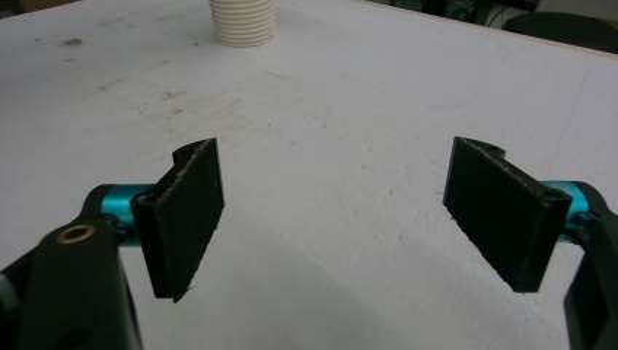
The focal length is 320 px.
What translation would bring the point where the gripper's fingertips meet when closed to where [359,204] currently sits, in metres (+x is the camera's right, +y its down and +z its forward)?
(0.022, 0.012, 0.080)

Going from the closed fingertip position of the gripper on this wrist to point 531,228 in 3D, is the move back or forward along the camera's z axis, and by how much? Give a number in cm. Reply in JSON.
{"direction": "back", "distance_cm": 3.9}

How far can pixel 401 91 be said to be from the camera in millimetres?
286

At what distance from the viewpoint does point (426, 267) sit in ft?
0.531

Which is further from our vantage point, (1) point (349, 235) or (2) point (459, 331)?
(1) point (349, 235)

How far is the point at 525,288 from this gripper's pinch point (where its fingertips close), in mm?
61

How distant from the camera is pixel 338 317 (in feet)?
0.478

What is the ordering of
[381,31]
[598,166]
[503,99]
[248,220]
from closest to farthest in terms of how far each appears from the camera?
[248,220]
[598,166]
[503,99]
[381,31]

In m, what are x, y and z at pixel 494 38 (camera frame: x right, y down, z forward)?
(0.216, -0.157, 0.364)

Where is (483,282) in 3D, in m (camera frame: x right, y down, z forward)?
(0.086, 0.053, 0.156)

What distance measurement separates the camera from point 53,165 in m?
0.225

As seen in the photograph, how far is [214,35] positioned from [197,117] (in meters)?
0.180

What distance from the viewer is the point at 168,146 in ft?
0.775

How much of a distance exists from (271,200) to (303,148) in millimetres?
53

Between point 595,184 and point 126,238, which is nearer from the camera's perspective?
point 126,238

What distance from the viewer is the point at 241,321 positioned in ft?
0.475

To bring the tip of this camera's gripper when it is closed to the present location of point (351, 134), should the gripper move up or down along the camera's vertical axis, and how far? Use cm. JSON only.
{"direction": "up", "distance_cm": 3.7}

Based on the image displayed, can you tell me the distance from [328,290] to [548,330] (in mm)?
99

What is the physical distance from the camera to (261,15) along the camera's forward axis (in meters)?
0.350

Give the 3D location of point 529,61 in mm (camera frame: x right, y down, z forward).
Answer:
(226, -115, 321)

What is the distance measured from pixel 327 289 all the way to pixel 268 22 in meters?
0.317

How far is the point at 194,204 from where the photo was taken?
90 millimetres

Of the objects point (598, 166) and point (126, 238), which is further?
point (598, 166)

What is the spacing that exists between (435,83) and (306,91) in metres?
0.120

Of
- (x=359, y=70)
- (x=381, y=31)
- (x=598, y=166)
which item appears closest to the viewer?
(x=598, y=166)

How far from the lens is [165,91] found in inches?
11.63

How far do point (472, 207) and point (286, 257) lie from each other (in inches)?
3.96
